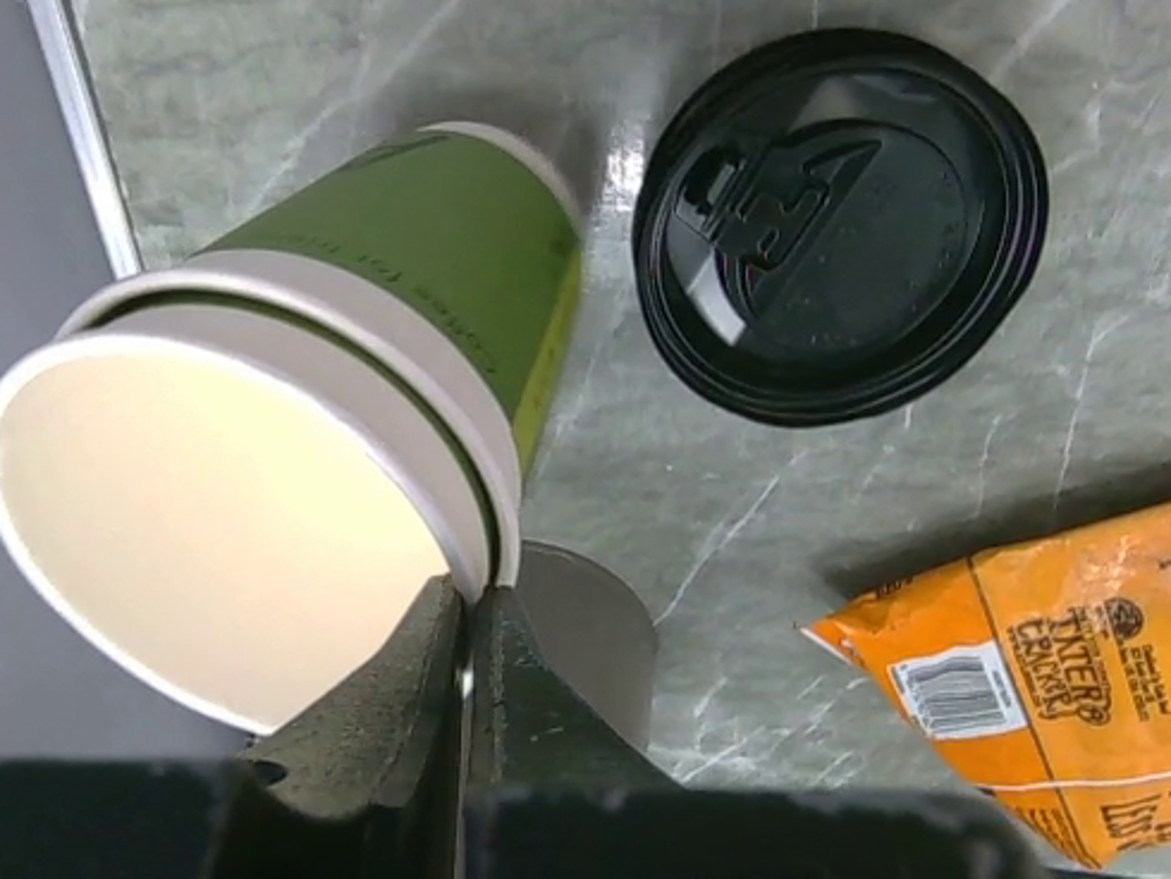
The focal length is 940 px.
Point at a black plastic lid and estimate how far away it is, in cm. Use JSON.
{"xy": [844, 204], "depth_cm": 22.1}
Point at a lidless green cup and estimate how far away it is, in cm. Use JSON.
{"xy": [271, 433], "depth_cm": 17.3}
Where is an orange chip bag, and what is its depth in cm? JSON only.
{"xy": [1088, 669], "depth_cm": 28.5}
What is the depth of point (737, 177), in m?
0.218
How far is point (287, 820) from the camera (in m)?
0.040
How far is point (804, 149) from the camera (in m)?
0.212
